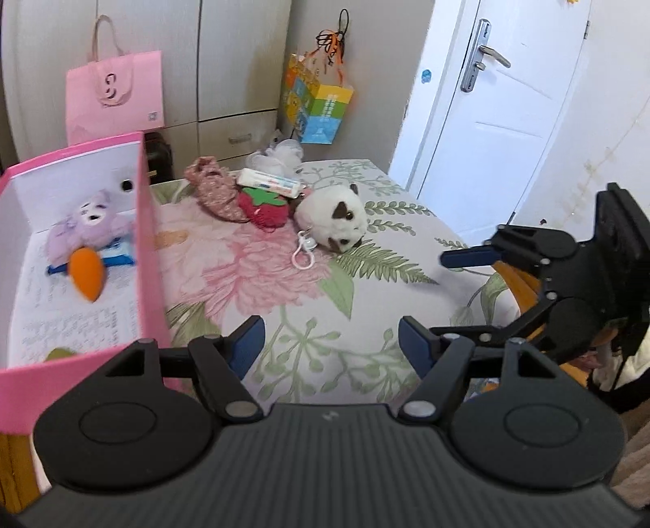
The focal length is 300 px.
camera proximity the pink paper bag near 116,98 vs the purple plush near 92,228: the purple plush
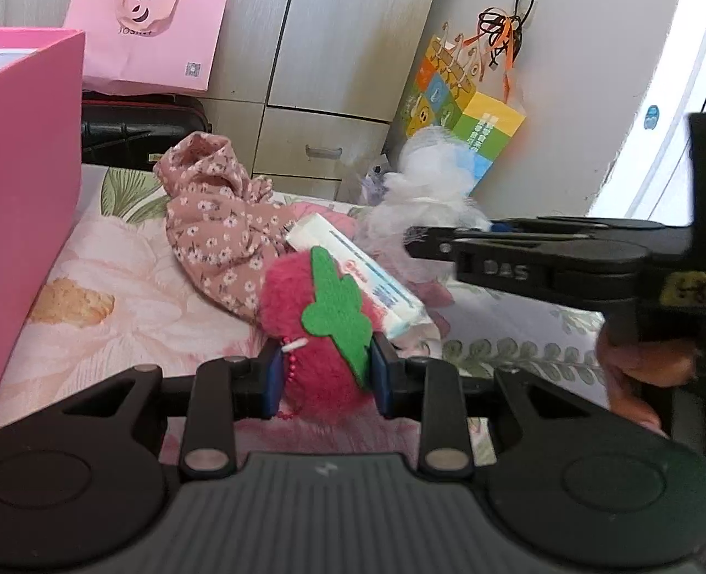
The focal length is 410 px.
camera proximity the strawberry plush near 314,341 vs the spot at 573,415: the spot at 573,415
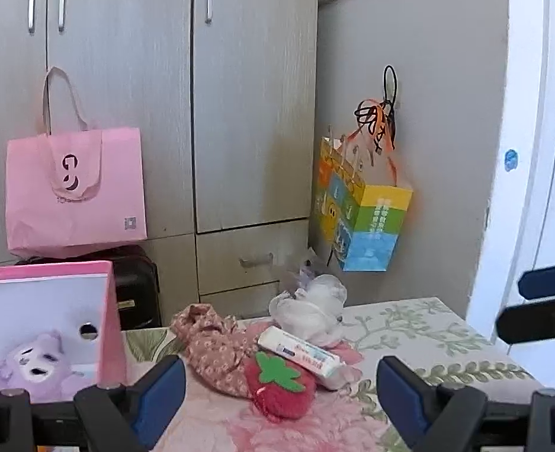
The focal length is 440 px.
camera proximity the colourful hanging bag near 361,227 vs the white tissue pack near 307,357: the white tissue pack
